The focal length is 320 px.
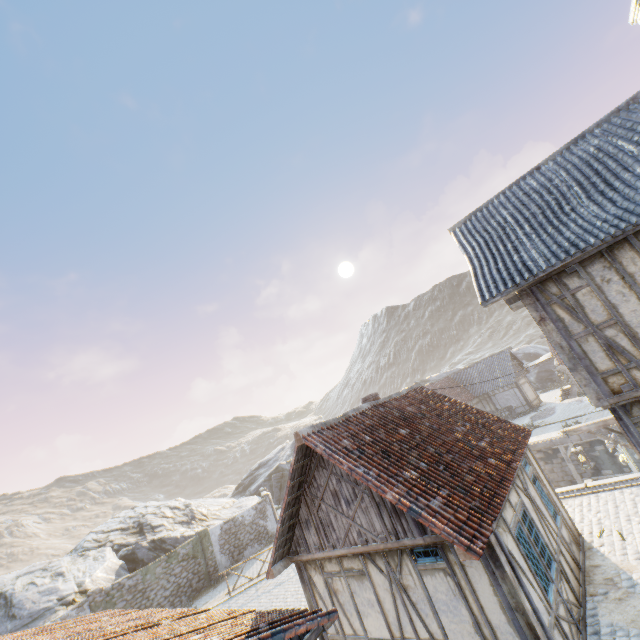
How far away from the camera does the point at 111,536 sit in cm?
2598

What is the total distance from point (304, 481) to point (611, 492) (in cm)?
1127

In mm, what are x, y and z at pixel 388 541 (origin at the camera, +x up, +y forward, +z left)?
(-4918, 7105, -1521)

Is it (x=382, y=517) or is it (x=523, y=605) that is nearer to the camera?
(x=523, y=605)

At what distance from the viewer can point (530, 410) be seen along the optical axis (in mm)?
30203

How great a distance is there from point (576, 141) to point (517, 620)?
1106 centimetres

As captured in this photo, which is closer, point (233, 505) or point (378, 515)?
point (378, 515)

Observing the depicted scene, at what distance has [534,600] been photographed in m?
6.03

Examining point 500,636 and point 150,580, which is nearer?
point 500,636

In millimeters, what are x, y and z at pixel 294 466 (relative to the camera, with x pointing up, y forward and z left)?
(-3702, 8086, 644)

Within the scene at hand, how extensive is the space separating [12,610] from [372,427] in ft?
73.8

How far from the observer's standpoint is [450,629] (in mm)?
6555

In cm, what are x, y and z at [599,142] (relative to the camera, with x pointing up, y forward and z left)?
(440, 793, -693)

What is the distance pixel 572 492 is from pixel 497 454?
656cm

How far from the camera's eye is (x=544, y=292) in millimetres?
7359

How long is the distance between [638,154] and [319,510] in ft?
36.7

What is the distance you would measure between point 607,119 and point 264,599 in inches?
869

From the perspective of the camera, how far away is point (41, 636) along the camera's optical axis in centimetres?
837

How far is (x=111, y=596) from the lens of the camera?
691 inches

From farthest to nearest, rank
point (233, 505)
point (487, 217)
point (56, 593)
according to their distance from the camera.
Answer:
point (233, 505) > point (56, 593) > point (487, 217)

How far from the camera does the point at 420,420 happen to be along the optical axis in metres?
10.3

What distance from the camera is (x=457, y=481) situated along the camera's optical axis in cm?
738

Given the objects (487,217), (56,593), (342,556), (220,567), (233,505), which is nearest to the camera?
(342,556)
